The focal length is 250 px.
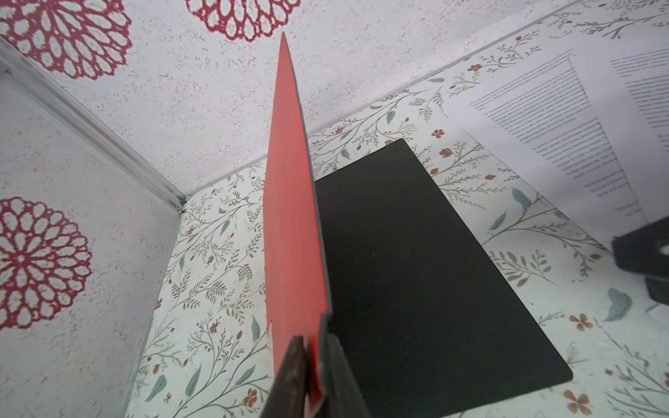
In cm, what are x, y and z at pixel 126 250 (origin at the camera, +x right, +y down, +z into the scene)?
(-39.7, 7.3, 45.7)

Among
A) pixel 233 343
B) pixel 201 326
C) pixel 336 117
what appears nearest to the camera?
pixel 233 343

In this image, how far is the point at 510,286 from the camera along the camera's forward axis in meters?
0.24

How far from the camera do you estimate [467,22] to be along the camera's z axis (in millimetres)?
459

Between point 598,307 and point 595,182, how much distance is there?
4.59 inches

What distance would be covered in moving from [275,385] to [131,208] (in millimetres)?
587

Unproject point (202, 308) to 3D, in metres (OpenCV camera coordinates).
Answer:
(-0.194, 0.136, 0.361)

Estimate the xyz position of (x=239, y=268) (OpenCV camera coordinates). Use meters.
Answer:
(-0.147, 0.084, 0.379)

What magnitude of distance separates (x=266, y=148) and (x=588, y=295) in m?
0.52

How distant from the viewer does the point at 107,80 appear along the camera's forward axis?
16.05 inches

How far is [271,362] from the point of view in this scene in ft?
0.92

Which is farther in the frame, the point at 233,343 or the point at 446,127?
the point at 446,127

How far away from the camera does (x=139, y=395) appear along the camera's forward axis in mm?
317

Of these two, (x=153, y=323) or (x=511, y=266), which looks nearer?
(x=511, y=266)

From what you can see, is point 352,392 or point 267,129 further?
point 267,129

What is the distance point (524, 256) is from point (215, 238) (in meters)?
0.43

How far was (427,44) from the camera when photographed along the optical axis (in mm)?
471

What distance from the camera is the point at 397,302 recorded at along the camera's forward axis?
0.27 m

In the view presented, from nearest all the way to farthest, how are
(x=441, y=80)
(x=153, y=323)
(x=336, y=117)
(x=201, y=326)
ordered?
(x=201, y=326), (x=153, y=323), (x=441, y=80), (x=336, y=117)

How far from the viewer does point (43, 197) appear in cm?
35.9

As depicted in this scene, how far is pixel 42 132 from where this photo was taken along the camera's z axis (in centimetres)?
38.3

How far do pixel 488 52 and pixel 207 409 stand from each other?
623 millimetres

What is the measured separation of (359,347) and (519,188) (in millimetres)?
231
